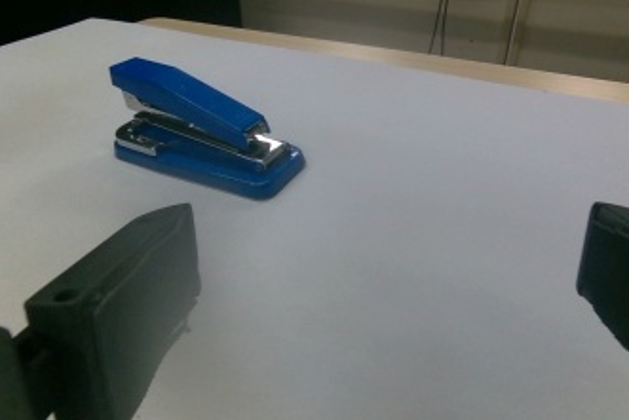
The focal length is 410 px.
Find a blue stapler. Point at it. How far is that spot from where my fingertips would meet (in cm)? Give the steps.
Where the fingertips would meet: at (383, 215), depth ≈ 11.2 cm
Blue stapler: at (196, 137), depth ≈ 25.9 cm
Ahead = object depth - fingertip depth = 25.9 - 11.2 = 14.7 cm
Right of the fingertips ≈ -10.6 cm
Down from the fingertips ≈ -4.0 cm
Straight-line distance = √(ahead² + right² + down²) = √(14.7² + (-10.6)² + (-4.0)²) = 18.6 cm
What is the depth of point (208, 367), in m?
0.162
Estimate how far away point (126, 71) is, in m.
0.261
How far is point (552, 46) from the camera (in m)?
1.339
